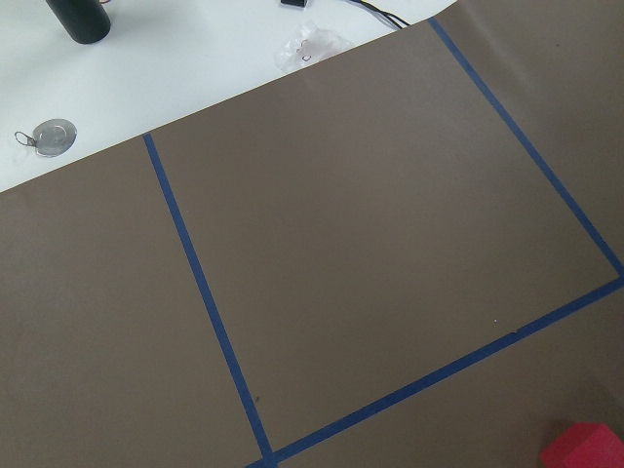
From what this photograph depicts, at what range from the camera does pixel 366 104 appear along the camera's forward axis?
1.842 feet

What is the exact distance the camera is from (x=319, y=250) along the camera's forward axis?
0.497 meters

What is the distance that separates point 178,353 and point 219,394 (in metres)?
0.060

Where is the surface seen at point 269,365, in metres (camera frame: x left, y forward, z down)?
(0.043, 0.456, 0.130)

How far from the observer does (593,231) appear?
0.487 metres

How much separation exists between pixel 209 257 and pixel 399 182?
0.759ft

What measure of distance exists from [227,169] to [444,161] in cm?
25.5

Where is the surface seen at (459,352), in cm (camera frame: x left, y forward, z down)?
(-14.7, 45.0, 11.6)

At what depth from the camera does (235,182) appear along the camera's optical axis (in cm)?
53.2

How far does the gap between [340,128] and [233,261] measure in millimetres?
208

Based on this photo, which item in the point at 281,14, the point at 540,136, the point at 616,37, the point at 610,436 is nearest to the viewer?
the point at 610,436

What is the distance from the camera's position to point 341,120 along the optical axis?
555mm

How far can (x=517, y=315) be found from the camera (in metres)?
0.460

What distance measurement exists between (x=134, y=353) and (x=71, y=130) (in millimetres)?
388

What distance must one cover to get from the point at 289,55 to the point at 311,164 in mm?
262

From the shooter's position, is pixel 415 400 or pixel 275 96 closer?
pixel 415 400

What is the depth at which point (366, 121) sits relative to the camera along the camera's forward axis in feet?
1.813

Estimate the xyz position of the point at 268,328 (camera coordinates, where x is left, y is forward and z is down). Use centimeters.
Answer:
(4.5, 46.9, 9.5)

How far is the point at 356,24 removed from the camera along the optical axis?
71.8 centimetres

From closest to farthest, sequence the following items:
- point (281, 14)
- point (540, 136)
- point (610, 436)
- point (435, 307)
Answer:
1. point (610, 436)
2. point (435, 307)
3. point (540, 136)
4. point (281, 14)

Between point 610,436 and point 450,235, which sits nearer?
point 610,436

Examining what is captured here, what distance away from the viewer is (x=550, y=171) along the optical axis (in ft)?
1.692

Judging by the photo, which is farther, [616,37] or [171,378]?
[616,37]
